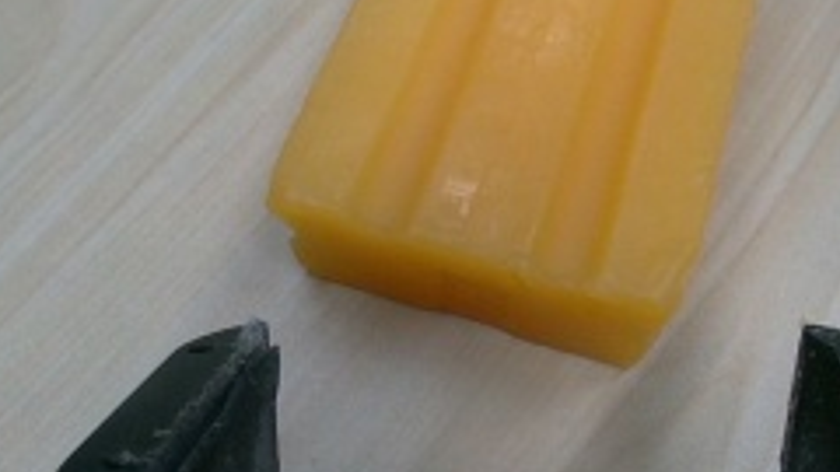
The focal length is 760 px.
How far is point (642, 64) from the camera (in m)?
0.132
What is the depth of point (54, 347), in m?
0.145
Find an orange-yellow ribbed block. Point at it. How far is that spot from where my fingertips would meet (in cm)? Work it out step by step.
Where the fingertips would meet: pixel (534, 368), depth ~ 11.2 cm
Orange-yellow ribbed block: pixel (498, 166), depth ~ 12.5 cm
Ahead = object depth - fingertip depth = 12.5 - 11.2 = 1.3 cm
Right of the fingertips ~ -0.5 cm
Down from the fingertips ~ -3.3 cm
Total distance = sqrt(ahead**2 + right**2 + down**2) = sqrt(1.3**2 + (-0.5)**2 + (-3.3)**2) = 3.6 cm
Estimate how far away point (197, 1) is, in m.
0.177
